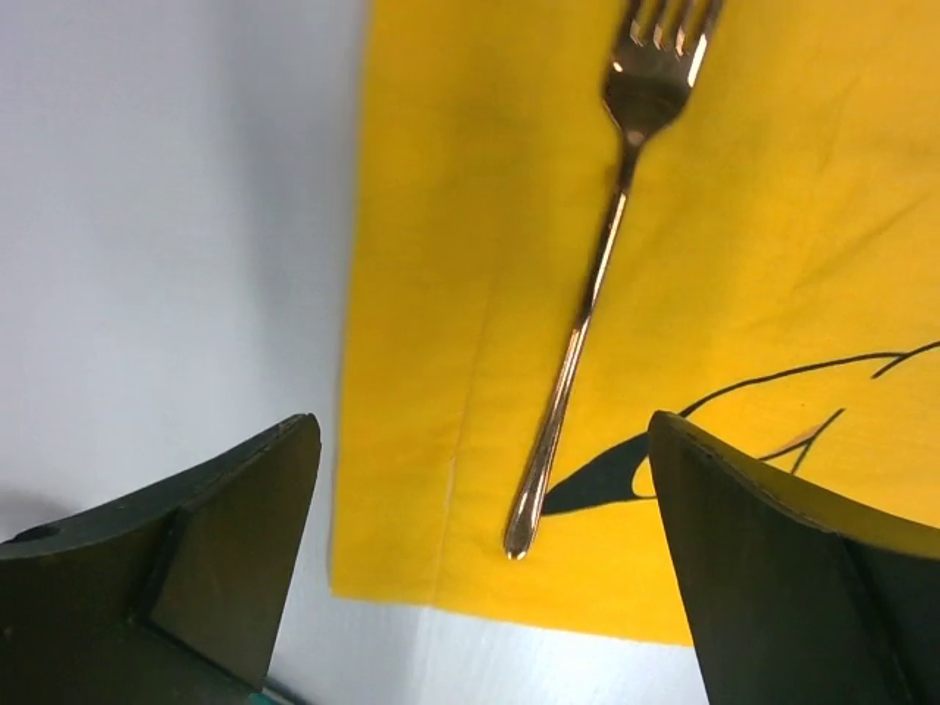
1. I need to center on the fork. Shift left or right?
right
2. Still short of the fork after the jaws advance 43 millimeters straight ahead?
yep
